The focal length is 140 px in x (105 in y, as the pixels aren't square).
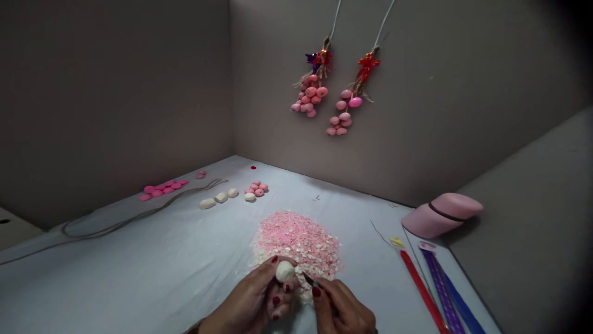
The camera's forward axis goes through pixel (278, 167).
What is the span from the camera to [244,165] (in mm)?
615

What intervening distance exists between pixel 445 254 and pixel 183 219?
64.5 cm

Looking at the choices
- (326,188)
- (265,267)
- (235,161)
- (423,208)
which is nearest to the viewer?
(265,267)

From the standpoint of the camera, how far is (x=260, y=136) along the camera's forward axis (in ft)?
2.048

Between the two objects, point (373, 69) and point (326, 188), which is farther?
point (326, 188)

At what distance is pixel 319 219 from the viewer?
396mm

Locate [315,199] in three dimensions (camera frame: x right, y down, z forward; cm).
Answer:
(12.0, 14.1, 47.2)

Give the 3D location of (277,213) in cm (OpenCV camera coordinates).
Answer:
(-0.3, 16.3, 38.5)

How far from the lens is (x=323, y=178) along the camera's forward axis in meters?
0.582

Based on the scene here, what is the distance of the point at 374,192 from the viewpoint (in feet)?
1.719

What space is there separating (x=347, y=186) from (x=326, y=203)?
0.161 meters

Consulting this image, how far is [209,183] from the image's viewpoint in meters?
0.469

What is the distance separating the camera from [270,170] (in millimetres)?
604

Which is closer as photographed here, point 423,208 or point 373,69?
point 373,69

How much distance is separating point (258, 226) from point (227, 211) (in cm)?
9.9

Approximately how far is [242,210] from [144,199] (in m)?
0.262

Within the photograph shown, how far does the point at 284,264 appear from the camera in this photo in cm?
21.2

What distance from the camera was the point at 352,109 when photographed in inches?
16.58

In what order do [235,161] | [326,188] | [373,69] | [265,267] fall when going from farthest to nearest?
[235,161], [326,188], [373,69], [265,267]

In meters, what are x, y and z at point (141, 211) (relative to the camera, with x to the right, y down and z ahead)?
(-0.326, 0.140, 0.342)

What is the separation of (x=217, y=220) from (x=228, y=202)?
7.2 cm

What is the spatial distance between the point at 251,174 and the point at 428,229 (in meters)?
0.553

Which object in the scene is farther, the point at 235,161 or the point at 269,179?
the point at 235,161
